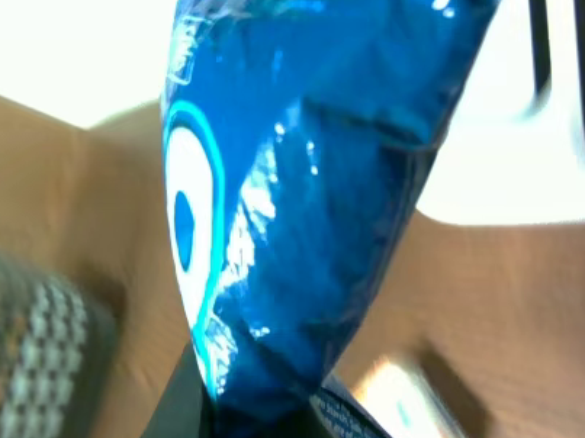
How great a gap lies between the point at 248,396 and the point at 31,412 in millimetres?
509

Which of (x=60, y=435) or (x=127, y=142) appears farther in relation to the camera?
(x=127, y=142)

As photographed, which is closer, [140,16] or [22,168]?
[140,16]

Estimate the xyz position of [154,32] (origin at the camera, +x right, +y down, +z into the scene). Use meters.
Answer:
(-0.156, -0.211, 0.510)

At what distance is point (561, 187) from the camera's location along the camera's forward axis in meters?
0.23

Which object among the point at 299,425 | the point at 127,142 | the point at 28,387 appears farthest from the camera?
the point at 127,142

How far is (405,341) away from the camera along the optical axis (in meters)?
0.28

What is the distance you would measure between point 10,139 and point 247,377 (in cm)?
89.0

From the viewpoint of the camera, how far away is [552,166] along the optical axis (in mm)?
212

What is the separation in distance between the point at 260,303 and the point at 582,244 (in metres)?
0.22

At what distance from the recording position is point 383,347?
0.29 meters

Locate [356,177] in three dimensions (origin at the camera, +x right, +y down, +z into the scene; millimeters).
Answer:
(7, -5, 56)

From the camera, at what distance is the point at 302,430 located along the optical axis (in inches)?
2.48

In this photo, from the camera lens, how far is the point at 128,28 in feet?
1.67

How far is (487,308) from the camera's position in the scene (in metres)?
0.26

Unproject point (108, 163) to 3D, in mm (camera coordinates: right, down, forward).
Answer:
(-285, -86, 695)

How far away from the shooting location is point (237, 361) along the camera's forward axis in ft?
0.20

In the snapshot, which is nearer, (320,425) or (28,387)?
(320,425)

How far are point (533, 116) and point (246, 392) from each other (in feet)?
0.58

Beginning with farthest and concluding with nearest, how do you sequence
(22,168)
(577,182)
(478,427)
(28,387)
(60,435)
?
(22,168) → (60,435) → (28,387) → (478,427) → (577,182)

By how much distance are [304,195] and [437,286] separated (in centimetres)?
23.7

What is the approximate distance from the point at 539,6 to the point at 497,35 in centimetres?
1.8

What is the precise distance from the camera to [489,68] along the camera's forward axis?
21.0 cm
